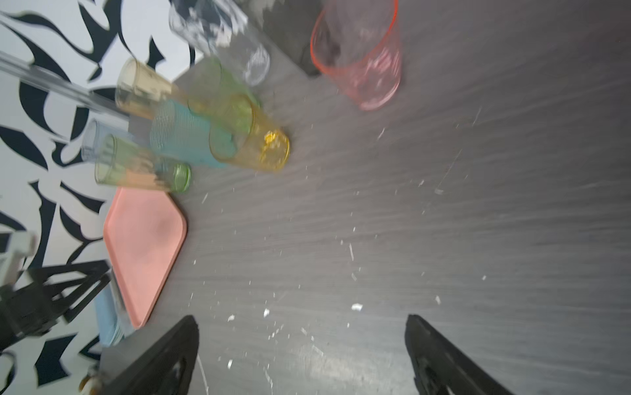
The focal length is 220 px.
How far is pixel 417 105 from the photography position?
0.244 m

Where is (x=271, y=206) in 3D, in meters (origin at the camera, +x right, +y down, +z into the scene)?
(-0.050, 0.011, 0.338)

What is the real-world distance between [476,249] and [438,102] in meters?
0.144

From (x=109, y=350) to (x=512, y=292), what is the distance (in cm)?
83.5

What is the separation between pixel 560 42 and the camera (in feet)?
0.619

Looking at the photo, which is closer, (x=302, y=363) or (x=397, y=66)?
(x=397, y=66)

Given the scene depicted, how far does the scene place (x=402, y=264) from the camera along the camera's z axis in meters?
0.229

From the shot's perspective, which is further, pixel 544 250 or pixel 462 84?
pixel 462 84

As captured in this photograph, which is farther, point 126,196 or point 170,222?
point 126,196

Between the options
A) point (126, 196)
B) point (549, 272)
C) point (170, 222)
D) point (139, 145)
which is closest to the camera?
point (549, 272)

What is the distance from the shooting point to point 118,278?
0.560m

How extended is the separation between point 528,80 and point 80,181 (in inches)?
38.26

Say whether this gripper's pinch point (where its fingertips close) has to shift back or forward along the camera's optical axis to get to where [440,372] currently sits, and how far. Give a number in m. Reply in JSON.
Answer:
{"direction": "back", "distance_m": 0.020}

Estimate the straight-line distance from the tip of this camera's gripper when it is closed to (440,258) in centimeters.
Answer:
17.7

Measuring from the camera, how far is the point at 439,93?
23.4cm

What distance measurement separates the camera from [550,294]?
170 millimetres

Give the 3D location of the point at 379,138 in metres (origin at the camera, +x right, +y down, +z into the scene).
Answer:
(0.090, -0.067, 0.263)

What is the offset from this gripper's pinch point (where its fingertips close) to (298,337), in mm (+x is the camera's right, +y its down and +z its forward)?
(-5, 115, 186)

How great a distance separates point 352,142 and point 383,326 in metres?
0.199

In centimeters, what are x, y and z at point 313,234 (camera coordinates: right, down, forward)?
(1.2, 4.5, 29.1)

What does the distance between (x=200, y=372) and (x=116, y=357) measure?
13.81 inches

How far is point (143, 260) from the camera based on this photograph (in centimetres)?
54.2

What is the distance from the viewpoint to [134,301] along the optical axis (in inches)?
20.69

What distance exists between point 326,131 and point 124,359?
0.670m

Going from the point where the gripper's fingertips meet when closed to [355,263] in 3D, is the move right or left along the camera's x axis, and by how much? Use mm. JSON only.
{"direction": "right", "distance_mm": 61}

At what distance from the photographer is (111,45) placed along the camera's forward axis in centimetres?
53.5

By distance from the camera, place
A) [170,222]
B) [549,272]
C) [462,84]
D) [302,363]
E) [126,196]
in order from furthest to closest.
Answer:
[126,196]
[170,222]
[302,363]
[462,84]
[549,272]
